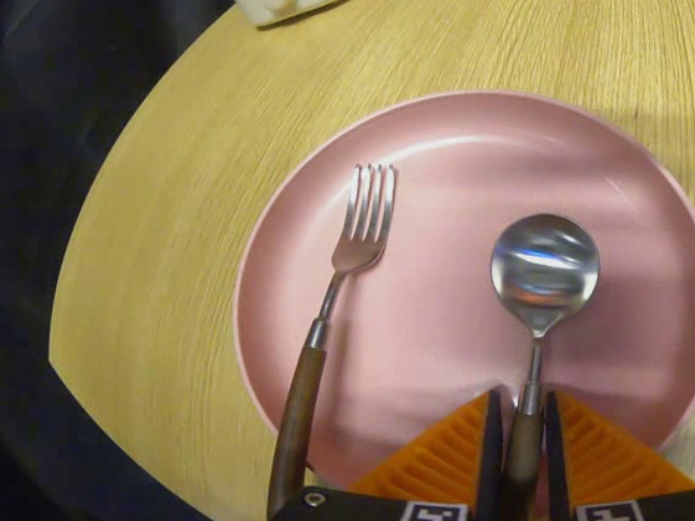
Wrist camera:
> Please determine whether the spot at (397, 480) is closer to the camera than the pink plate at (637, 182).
Yes
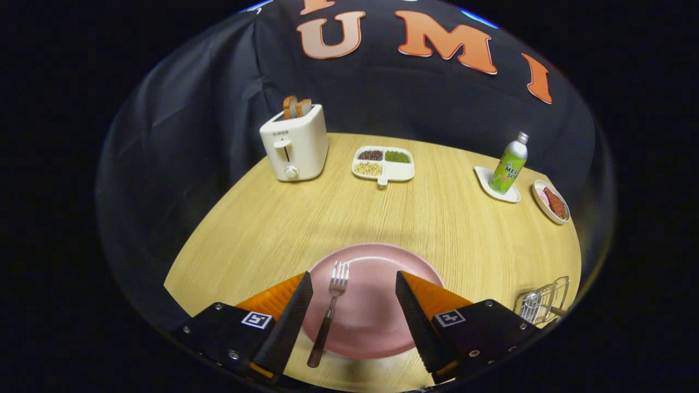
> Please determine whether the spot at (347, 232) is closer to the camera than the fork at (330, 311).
No
